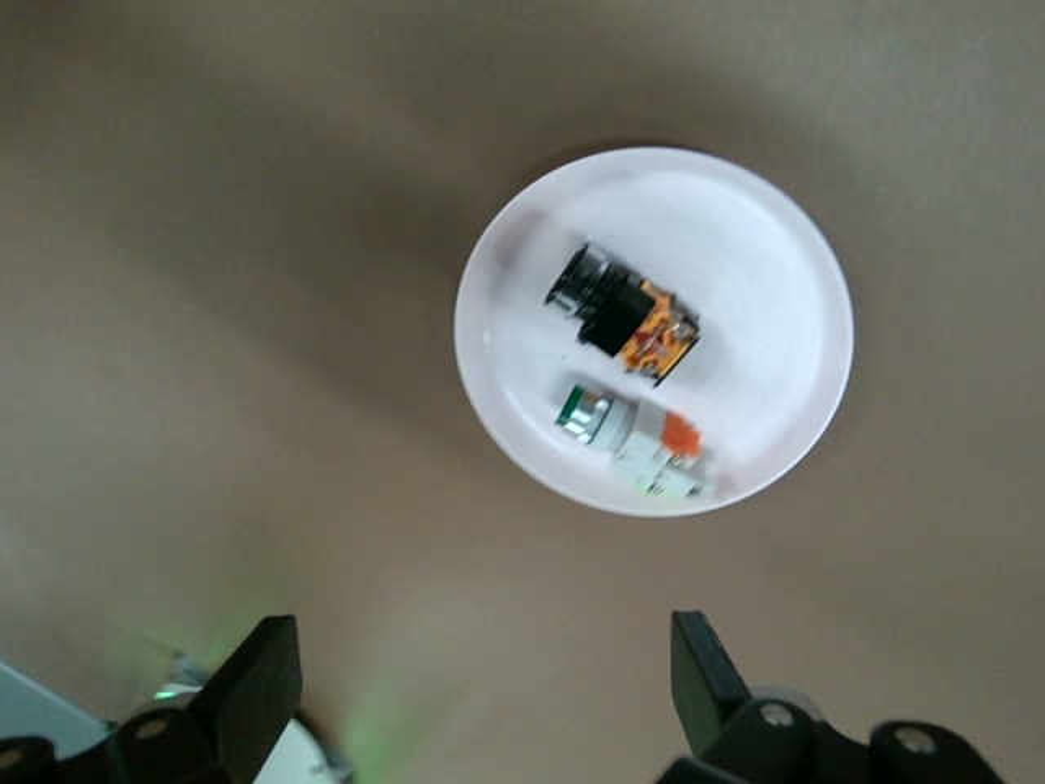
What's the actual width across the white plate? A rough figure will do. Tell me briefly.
Best guess: 7 inches.
